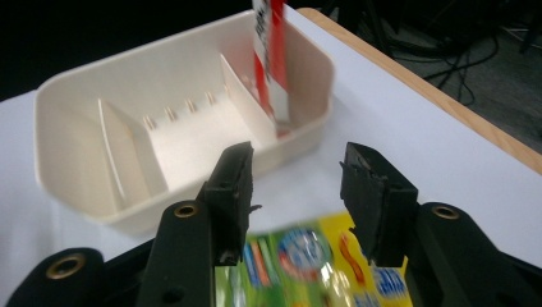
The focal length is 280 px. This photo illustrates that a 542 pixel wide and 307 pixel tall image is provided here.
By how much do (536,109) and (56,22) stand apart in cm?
182.7

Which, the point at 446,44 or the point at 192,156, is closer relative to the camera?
the point at 192,156

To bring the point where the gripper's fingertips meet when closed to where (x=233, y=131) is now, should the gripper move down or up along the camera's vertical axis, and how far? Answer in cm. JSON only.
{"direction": "up", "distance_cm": 3.1}

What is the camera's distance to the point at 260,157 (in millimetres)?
244

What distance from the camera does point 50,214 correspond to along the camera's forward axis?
0.268 meters

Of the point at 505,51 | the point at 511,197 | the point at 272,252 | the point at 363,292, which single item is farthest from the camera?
the point at 505,51

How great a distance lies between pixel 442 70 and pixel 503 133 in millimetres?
1190

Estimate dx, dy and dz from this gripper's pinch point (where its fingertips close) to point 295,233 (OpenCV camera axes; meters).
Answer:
(0.011, 0.057, 0.107)

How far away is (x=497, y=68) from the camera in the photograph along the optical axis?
4.202 feet

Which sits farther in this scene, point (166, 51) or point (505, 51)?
point (505, 51)

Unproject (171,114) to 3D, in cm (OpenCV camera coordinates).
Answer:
(-11.5, -4.5, 32.4)

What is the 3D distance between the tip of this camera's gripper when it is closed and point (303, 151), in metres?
0.178

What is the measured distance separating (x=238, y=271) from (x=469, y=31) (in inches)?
60.23

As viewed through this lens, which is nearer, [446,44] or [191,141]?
[191,141]

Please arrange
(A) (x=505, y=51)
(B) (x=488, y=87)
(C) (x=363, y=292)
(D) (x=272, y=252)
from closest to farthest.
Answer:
(C) (x=363, y=292) → (D) (x=272, y=252) → (B) (x=488, y=87) → (A) (x=505, y=51)

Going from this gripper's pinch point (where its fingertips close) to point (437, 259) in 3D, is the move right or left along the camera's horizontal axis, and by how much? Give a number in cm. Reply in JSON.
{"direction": "right", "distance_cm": 2.6}

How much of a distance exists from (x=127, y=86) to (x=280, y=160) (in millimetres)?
173

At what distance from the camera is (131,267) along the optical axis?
65mm

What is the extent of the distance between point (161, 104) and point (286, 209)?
0.603 feet

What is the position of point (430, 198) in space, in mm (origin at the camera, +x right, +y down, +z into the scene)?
(144, 41, 250)

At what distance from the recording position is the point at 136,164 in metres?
0.282

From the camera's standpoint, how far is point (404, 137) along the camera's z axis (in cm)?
29.4

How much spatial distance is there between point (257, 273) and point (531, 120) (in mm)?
1375

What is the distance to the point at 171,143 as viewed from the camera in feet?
1.011

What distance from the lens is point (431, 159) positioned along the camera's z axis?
0.902 feet

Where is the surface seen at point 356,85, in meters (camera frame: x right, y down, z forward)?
(0.108, -0.086, 0.350)

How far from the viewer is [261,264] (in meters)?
0.205
